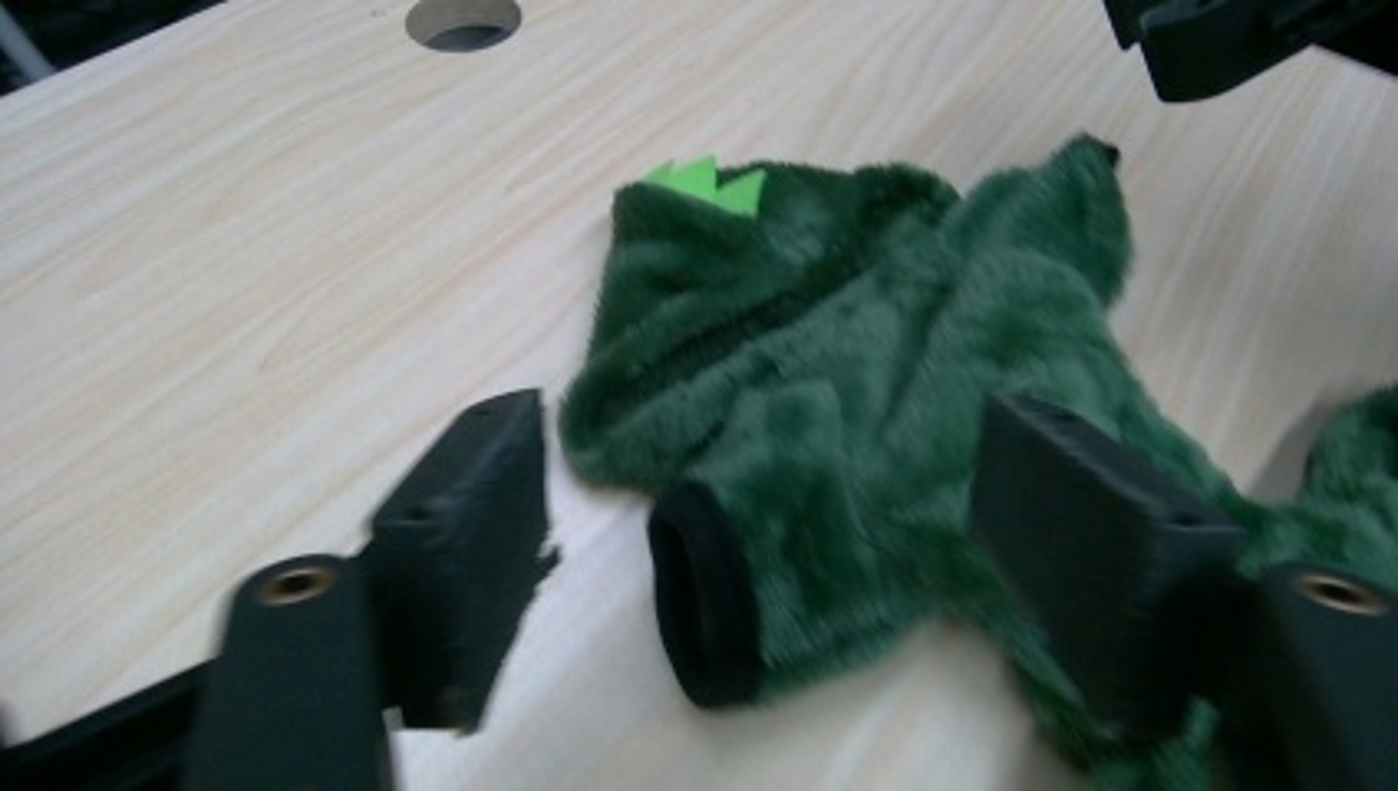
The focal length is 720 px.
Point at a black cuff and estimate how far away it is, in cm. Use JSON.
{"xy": [707, 601], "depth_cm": 15.0}
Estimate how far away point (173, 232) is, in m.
0.242
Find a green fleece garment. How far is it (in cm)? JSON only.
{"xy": [812, 331], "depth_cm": 19.4}
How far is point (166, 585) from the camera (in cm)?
18.0
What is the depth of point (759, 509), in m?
0.159
